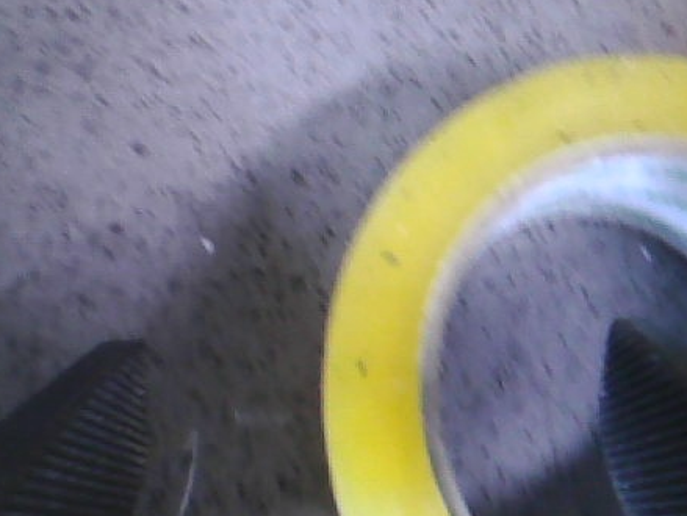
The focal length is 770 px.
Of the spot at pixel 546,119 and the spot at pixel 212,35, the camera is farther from the spot at pixel 212,35.
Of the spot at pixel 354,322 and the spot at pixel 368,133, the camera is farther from the spot at pixel 368,133.
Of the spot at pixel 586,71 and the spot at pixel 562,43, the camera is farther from the spot at pixel 562,43.
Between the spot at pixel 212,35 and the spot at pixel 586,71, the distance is 10.0cm.
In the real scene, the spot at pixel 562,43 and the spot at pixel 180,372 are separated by 11.9cm, point to point.
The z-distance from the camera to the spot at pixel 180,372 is 17.5cm.
